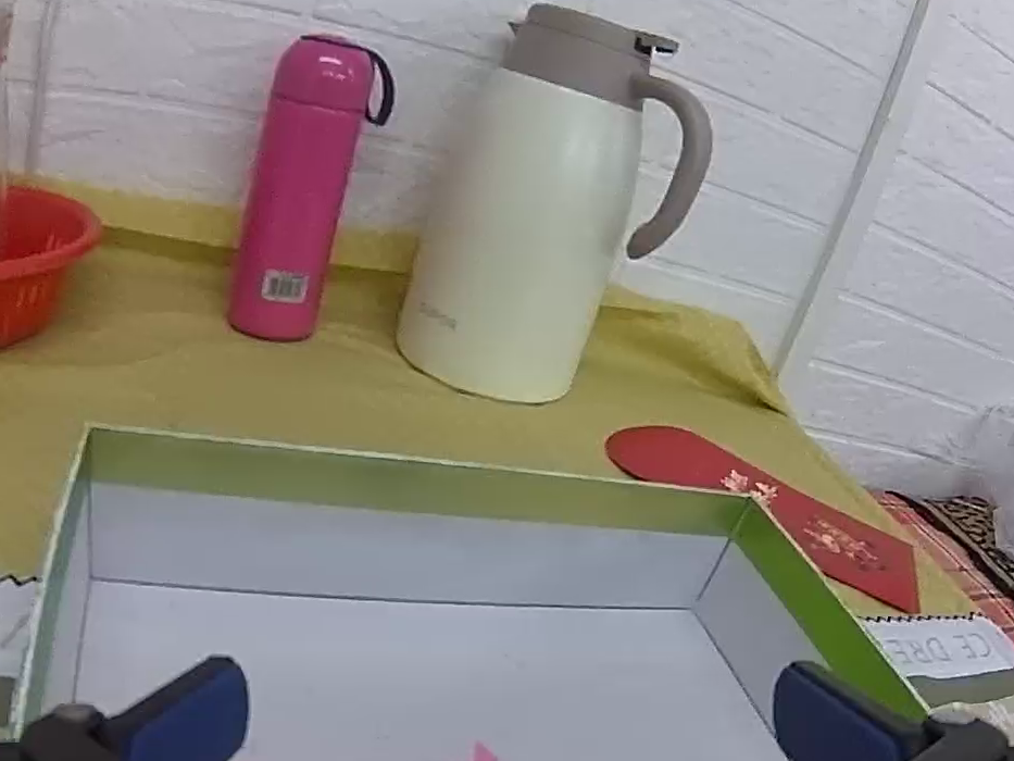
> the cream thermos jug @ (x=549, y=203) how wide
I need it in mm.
Somewhere near 143 mm.
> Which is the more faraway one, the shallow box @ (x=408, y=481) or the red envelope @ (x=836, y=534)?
The red envelope, it's more distant.
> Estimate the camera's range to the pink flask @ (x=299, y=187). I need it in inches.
It's roughly 18.5 in from the lens.
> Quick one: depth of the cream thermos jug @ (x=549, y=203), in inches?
Somewhere near 19.0 in.
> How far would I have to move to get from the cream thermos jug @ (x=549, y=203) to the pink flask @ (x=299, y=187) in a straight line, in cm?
~15.6 cm
